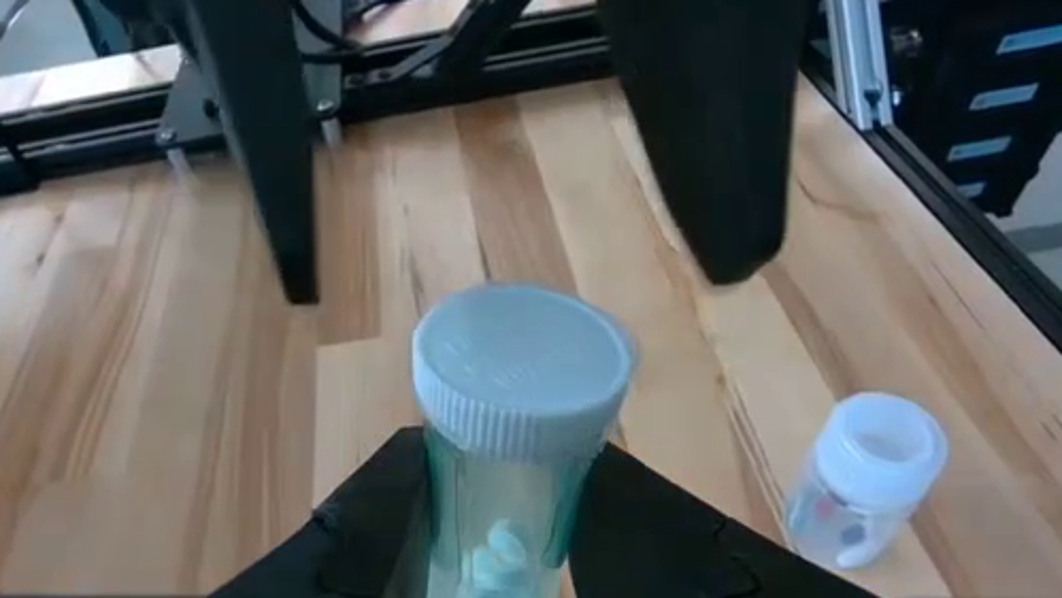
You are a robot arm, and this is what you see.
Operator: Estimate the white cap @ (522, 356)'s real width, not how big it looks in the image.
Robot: 2.7 centimeters
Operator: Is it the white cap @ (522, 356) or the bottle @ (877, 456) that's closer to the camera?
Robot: the white cap
